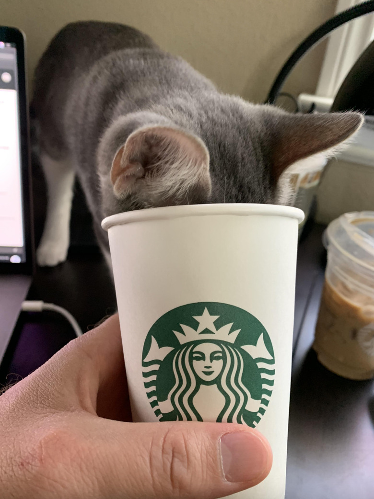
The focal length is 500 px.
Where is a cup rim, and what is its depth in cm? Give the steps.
Pixel: (202, 211)
Edges: (101, 222), (299, 209)
Apparent size = √((299 − 101)² + (222 − 209)²) = 198 px
Actual size ≈ 9.0 cm
Distance from the camera = focal length × actual size ÷ apparent size = 500 × 9.0 ÷ 198 = 22.7 cm
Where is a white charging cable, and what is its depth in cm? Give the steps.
Pixel: (54, 309)
Edges: (23, 301), (81, 330)
Apparent size = √((81 − 23)² + (330 − 301)²) = 65 px
Actual size ≈ 5.7 cm
Distance from the camera = focal length × actual size ÷ apparent size = 500 × 5.7 ÷ 65 = 43.8 cm
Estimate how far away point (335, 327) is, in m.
0.397
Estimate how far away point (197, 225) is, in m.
0.226
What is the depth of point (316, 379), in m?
0.401
